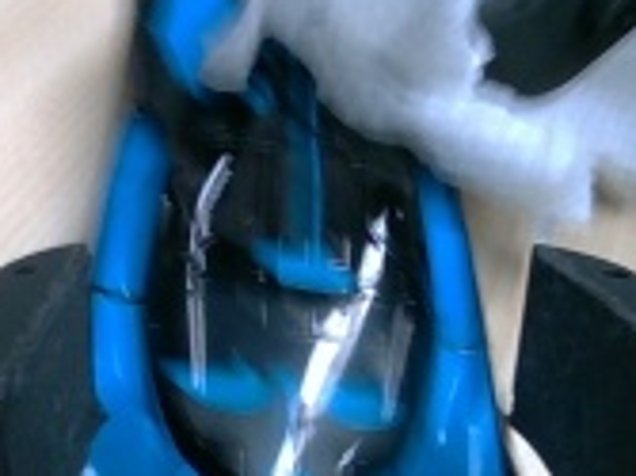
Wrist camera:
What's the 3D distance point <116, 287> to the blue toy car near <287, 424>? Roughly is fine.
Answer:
From point <116, 287> to the blue toy car near <287, 424> it is 0.03 meters.
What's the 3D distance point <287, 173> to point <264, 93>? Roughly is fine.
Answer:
From point <287, 173> to point <264, 93> it is 0.02 meters.
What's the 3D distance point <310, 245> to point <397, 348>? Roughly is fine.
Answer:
From point <310, 245> to point <397, 348> it is 0.02 meters.
